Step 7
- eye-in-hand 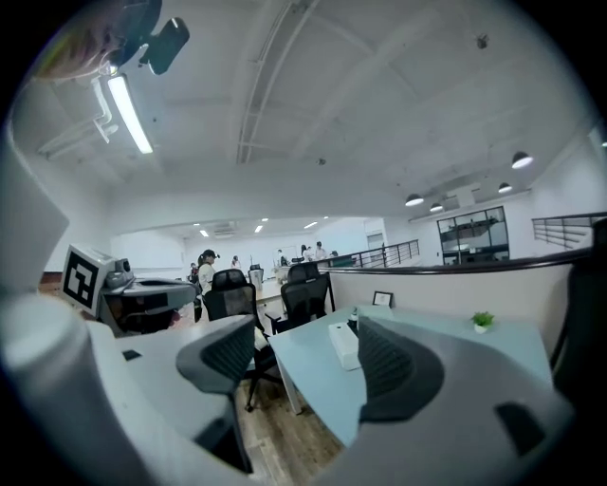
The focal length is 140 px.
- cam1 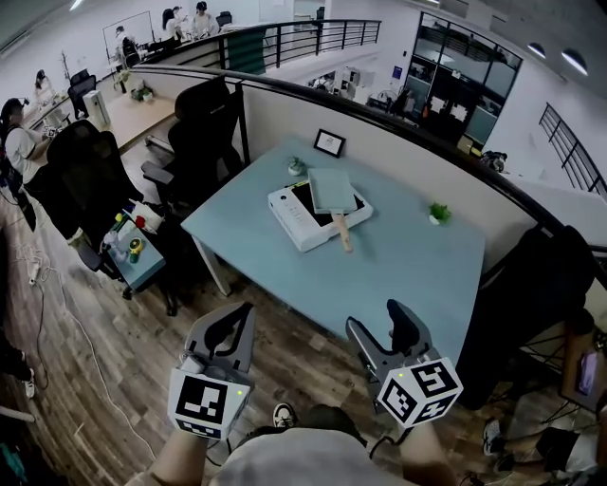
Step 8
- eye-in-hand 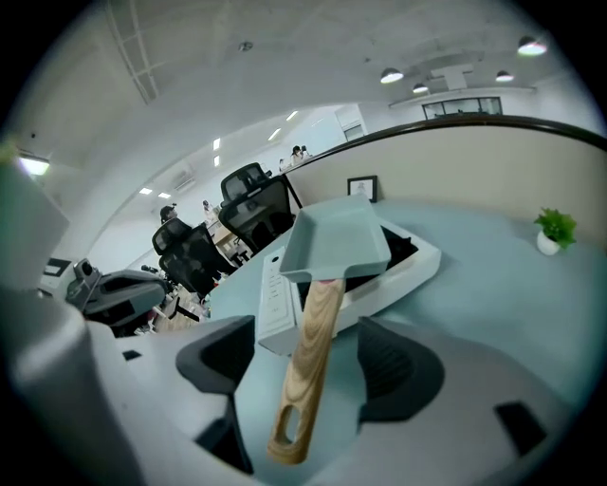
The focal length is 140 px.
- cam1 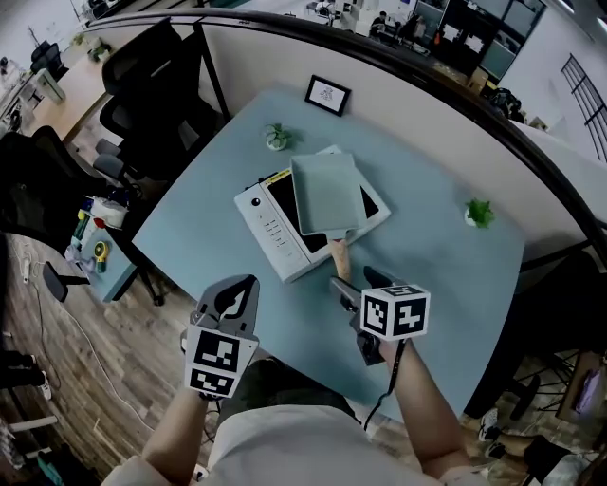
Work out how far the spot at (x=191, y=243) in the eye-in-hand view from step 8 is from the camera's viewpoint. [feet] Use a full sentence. The depth at the spot at (x=191, y=243) in the eye-in-hand view from step 8 is 3.3 feet.
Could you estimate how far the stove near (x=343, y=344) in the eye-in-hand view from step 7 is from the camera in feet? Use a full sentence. Relative to the camera, the stove near (x=343, y=344) in the eye-in-hand view from step 7 sits at a depth of 1.7 feet.
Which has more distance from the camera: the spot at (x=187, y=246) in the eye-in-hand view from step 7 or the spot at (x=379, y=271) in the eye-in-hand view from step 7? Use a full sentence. Checking the spot at (x=379, y=271) in the eye-in-hand view from step 7 against the spot at (x=187, y=246) in the eye-in-hand view from step 7, the farther from the camera turns out to be the spot at (x=187, y=246) in the eye-in-hand view from step 7.
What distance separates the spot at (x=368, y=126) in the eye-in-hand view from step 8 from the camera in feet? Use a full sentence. Along the camera's viewing axis, the spot at (x=368, y=126) in the eye-in-hand view from step 8 is 12.0 feet out.
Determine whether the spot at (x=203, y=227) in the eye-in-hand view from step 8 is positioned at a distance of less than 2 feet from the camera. No.
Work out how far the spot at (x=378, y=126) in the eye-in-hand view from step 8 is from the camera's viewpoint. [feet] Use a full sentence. Looking through the camera, the spot at (x=378, y=126) in the eye-in-hand view from step 8 is about 12.2 feet away.
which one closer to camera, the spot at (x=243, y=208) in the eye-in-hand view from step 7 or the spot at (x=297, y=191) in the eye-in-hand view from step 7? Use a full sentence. In the comparison between the spot at (x=243, y=208) in the eye-in-hand view from step 7 and the spot at (x=297, y=191) in the eye-in-hand view from step 7, the closer to the camera is the spot at (x=243, y=208) in the eye-in-hand view from step 7.
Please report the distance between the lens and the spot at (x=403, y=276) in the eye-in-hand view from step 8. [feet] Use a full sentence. The image puts the spot at (x=403, y=276) in the eye-in-hand view from step 8 at a depth of 0.6 feet.
